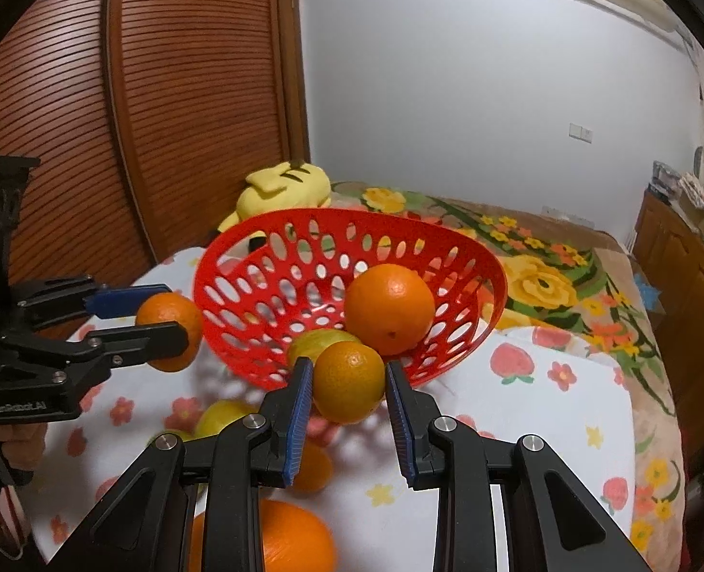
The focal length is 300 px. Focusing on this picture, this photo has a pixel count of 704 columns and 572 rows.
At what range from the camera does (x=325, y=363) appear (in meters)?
0.11

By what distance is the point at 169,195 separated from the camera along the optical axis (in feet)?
2.44

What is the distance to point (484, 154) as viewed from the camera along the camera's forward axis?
1.67 meters

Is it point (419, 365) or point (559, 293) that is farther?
point (559, 293)

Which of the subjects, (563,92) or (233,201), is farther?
(563,92)

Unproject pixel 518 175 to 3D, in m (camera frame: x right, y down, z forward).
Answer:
(1.104, -0.736, 1.635)

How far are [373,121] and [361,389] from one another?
2.13 m

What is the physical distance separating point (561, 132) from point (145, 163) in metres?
2.11

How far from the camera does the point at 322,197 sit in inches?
44.64

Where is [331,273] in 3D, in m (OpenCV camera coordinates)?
(-0.023, -0.014, 0.329)

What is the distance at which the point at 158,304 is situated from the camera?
13.4 centimetres

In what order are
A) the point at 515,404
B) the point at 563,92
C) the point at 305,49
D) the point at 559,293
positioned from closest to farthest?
1. the point at 515,404
2. the point at 559,293
3. the point at 563,92
4. the point at 305,49

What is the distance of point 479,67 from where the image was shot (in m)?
1.34

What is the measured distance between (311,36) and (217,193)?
1688 millimetres

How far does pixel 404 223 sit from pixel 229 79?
93.6 cm

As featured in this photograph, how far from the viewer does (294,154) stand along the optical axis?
1226 mm

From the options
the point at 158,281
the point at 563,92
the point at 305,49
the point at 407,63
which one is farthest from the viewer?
the point at 305,49

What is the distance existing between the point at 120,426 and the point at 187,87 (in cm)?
91.6

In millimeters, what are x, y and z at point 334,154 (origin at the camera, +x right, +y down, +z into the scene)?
(-131, -1028, 2151)

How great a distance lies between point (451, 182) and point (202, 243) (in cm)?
165.4

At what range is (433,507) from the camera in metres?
0.16

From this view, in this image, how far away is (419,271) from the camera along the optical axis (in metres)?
0.30
